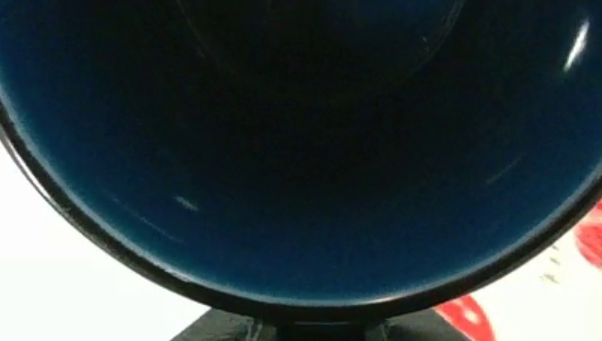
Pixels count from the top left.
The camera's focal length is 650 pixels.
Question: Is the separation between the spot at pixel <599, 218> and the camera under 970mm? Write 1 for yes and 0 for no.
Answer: 1

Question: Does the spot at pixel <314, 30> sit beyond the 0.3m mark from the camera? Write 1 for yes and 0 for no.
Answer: 0

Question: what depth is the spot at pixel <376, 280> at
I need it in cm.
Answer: I'd say 9.2cm.

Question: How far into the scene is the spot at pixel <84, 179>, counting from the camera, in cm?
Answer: I'd say 9.5cm.

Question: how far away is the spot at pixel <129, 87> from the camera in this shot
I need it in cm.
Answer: Depth: 11.7cm.

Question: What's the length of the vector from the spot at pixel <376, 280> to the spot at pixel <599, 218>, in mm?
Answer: Best guess: 435mm.

